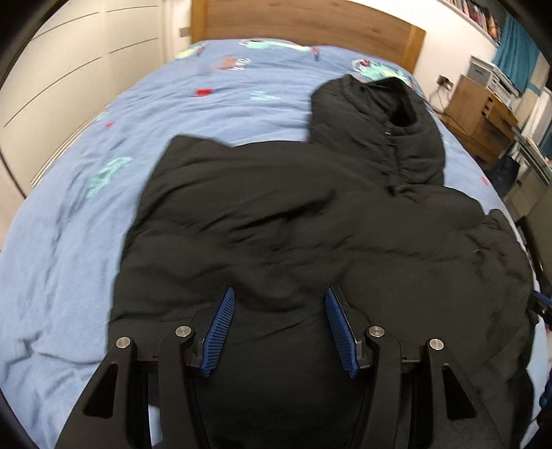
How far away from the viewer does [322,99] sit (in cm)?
29.5

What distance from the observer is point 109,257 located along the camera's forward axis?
0.184m

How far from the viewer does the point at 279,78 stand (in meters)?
0.536

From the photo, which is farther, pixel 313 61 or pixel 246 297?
pixel 313 61

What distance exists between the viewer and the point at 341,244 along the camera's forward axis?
162mm

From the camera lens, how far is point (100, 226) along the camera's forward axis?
0.202 meters

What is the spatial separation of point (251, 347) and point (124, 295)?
98mm

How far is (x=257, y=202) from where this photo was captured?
16.1 cm

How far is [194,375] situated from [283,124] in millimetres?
390

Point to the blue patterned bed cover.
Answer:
(69, 258)

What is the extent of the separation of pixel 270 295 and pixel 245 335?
3.0 centimetres

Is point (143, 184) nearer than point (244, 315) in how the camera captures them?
No

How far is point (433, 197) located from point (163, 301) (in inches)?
13.15

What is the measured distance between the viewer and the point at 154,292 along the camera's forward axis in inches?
4.84

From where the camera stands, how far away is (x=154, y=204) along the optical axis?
0.154m

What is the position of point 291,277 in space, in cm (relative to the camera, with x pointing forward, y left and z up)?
(14.0, -0.7, -2.8)

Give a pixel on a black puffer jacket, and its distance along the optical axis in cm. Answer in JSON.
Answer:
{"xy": [311, 224], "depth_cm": 16.6}

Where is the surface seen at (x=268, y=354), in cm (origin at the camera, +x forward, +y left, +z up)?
(10.3, 0.7, -6.5)

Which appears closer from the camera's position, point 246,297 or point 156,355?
point 156,355
